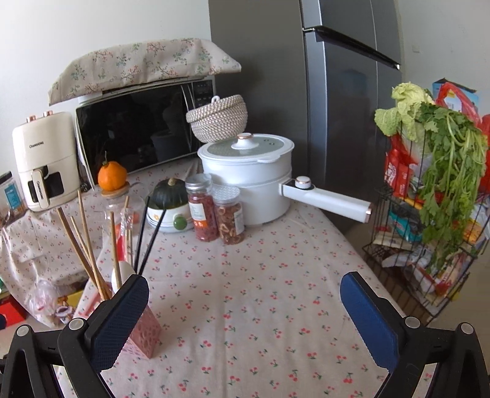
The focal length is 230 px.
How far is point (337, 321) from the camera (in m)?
0.307
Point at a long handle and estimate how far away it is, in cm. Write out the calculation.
Location: (328, 199)
Edges: (322, 209), (327, 190)
Size in the image = √((327 − 322)² + (209 − 190)²) = 20 px
True size ≈ 4.2 cm
Depth = focal length × true size / size in the image = 230 × 4.2 / 20 = 48.3 cm
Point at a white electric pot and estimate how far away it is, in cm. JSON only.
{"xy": [248, 184], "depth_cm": 48.9}
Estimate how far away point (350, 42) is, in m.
0.590
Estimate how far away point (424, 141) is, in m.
0.315
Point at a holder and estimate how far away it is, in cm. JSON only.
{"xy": [144, 332], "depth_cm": 26.8}
